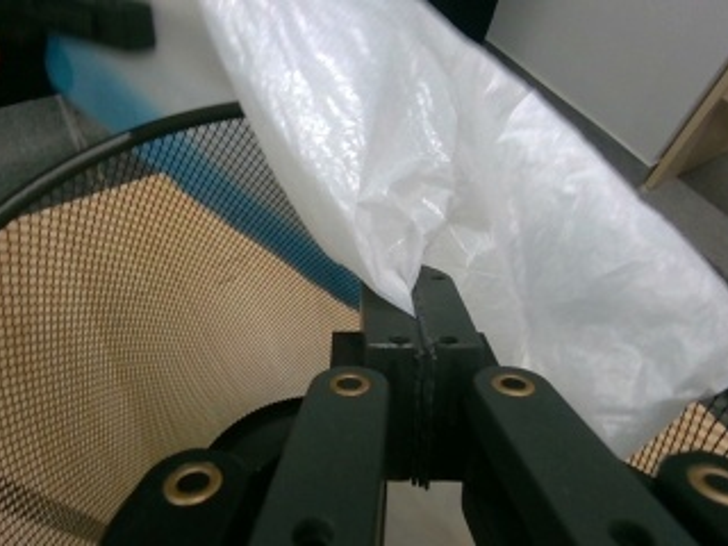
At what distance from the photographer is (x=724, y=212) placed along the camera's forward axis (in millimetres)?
1457

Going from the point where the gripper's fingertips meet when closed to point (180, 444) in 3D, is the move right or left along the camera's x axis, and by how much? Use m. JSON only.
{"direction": "left", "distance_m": 0.148}

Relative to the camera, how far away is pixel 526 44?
1.648 m

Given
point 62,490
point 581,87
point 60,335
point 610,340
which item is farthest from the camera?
point 581,87

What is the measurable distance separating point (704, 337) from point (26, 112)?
1.812 metres

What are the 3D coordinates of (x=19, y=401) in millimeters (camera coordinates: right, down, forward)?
(-271, 101, 384)

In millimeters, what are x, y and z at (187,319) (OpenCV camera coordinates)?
(-157, 41, 438)

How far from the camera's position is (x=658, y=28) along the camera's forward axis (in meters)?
1.281

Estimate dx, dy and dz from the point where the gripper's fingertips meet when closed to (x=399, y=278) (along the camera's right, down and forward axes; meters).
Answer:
(-0.001, -0.005, -0.015)

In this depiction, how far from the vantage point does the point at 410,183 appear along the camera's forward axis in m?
0.108

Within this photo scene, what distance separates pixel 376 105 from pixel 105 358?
387 mm

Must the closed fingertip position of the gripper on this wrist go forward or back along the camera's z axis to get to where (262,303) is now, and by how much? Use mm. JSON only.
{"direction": "forward", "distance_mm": 341}

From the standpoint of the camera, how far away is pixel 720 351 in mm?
101

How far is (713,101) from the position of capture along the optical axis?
1257mm

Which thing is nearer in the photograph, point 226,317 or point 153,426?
point 153,426

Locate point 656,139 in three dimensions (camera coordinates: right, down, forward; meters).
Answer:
(0.832, -0.380, 1.404)

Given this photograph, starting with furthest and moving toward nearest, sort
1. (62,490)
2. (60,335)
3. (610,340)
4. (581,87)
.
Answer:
(581,87)
(60,335)
(62,490)
(610,340)

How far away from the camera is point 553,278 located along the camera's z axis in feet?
0.391

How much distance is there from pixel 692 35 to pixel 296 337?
1.341 metres

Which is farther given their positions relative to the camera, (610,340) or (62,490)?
(62,490)

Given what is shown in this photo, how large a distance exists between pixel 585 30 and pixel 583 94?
18.4 cm

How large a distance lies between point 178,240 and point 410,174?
425 millimetres

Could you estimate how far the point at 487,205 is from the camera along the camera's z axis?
125mm

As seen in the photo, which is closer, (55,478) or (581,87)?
(55,478)

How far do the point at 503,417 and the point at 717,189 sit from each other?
72.01 inches

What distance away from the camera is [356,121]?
0.347 ft

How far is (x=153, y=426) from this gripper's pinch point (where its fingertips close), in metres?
0.339
